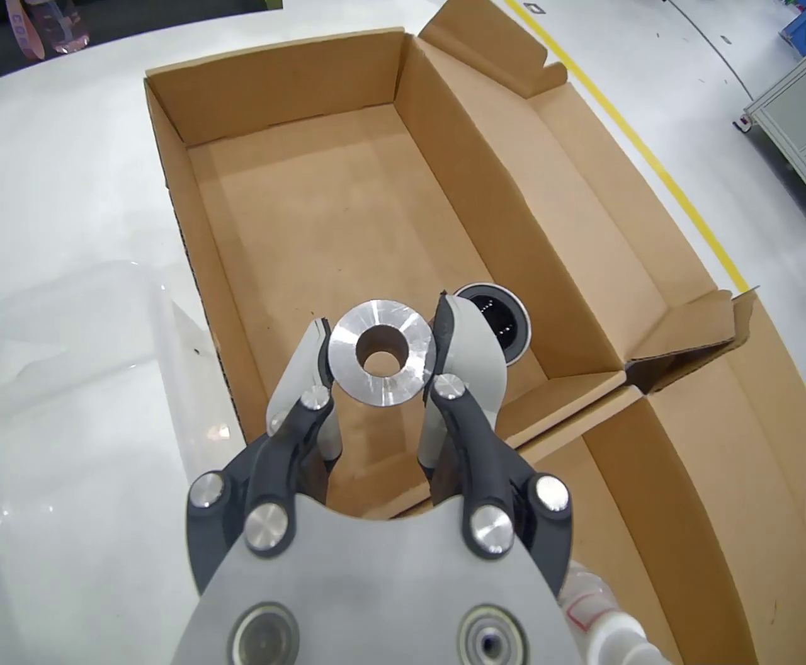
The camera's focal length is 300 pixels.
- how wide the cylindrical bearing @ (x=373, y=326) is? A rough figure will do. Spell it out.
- Thirty-eight millimetres.
